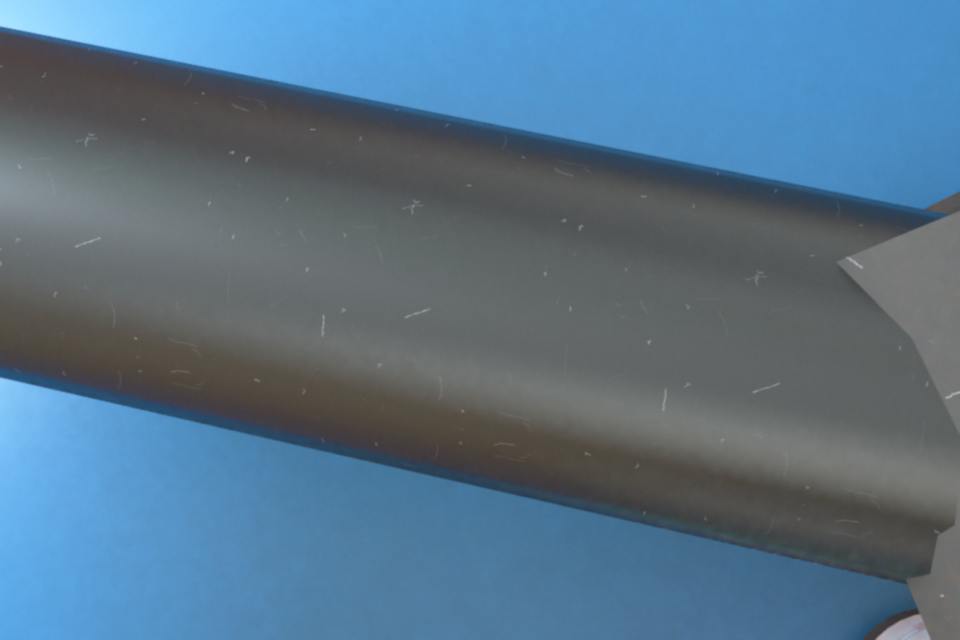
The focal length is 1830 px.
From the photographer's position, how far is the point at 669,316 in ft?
0.987

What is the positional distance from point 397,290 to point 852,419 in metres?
0.078

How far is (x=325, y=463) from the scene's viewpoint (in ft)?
2.035

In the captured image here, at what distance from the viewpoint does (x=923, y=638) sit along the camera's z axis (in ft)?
1.838

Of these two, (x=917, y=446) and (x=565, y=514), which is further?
(x=565, y=514)

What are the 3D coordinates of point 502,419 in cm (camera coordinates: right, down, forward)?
(0.4, 1.7, 30.9)

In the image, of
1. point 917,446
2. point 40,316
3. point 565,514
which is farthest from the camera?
point 565,514

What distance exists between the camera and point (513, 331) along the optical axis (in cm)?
30.4

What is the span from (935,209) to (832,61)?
2.71 inches

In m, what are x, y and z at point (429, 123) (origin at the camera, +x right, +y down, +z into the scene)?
(-0.009, -0.035, 0.325)

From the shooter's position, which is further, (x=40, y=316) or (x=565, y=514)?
(x=565, y=514)

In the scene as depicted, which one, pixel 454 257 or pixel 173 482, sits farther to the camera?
pixel 173 482

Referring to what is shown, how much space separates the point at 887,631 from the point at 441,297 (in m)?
0.340

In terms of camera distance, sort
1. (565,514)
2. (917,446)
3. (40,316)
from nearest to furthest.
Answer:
(917,446), (40,316), (565,514)

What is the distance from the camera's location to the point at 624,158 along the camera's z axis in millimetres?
321

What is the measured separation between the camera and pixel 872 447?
29.7cm

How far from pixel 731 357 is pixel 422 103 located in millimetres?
343

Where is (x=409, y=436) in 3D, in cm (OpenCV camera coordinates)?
(-1.2, 2.0, 31.9)

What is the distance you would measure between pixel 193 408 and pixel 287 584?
0.977 ft

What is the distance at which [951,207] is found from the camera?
1.929 feet

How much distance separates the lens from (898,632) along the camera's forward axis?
1.924ft

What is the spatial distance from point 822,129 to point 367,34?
0.159 metres

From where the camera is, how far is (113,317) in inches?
12.52
